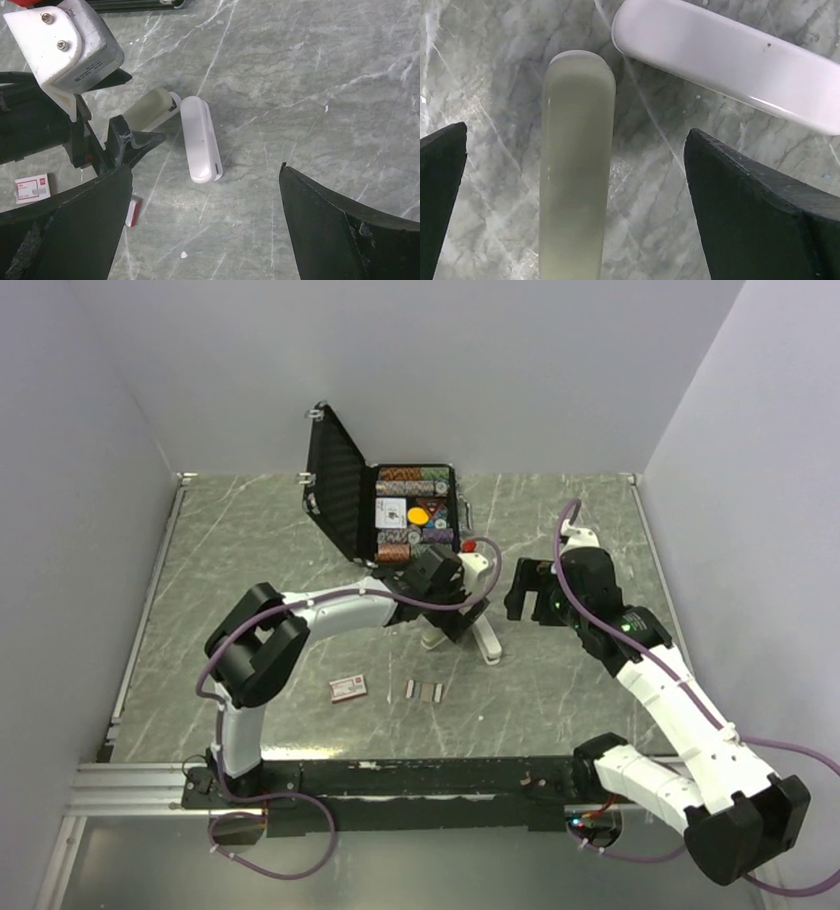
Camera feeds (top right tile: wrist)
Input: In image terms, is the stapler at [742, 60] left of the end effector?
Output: Nope.
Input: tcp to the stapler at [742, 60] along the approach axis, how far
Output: 0.02 m.
